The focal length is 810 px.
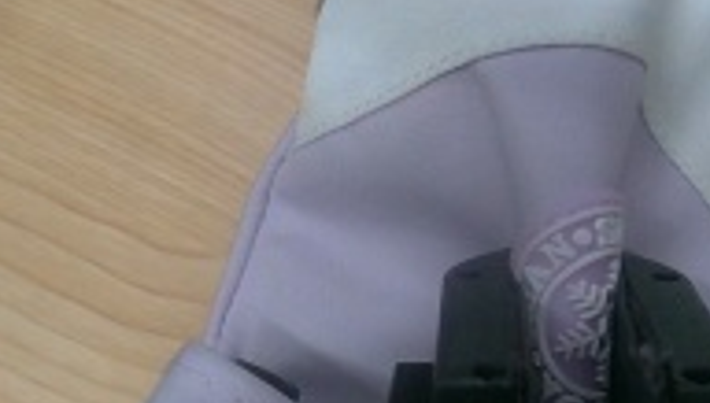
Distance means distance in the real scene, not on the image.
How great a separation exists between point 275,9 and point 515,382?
0.519 feet

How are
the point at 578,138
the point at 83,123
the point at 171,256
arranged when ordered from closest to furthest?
the point at 578,138
the point at 171,256
the point at 83,123

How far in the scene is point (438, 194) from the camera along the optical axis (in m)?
0.109

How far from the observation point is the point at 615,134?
95 millimetres

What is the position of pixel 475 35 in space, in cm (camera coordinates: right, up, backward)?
(1.5, 2.0, -10.1)

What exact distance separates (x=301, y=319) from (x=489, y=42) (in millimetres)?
46

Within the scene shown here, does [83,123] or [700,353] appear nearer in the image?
[700,353]

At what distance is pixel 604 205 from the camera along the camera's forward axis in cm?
9.3

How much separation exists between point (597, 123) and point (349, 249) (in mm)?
40

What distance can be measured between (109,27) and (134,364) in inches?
3.53

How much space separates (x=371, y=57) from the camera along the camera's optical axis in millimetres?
110

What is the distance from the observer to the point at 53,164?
8.13 inches

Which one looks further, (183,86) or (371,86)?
(183,86)

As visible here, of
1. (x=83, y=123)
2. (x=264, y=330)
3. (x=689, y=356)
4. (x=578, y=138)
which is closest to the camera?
(x=689, y=356)

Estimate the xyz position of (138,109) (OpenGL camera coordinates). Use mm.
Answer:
(-51, 22, -209)

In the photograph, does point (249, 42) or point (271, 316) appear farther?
point (249, 42)

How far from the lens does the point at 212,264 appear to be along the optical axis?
0.187m

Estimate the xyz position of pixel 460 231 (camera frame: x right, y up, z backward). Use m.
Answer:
(0.015, -0.004, -0.110)

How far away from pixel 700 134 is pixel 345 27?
2.02 inches

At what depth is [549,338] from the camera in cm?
9.1

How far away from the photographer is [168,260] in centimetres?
18.9

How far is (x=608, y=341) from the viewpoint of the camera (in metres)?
0.090
